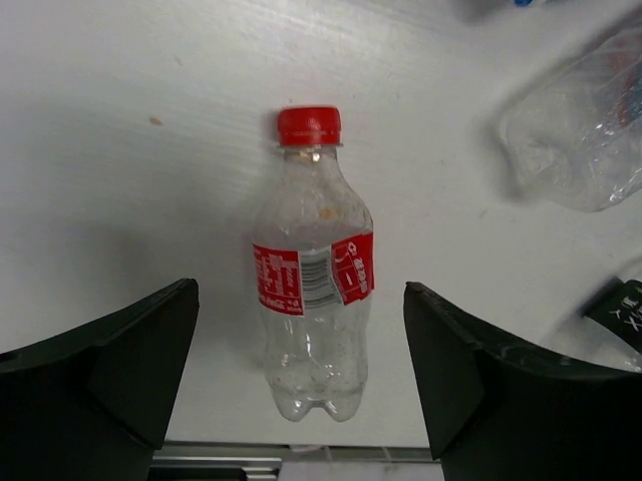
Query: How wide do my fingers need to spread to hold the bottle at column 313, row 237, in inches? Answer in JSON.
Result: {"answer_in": 2.3}
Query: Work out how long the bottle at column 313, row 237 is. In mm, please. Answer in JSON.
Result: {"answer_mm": 151}
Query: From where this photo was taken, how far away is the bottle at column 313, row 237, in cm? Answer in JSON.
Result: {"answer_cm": 18.0}
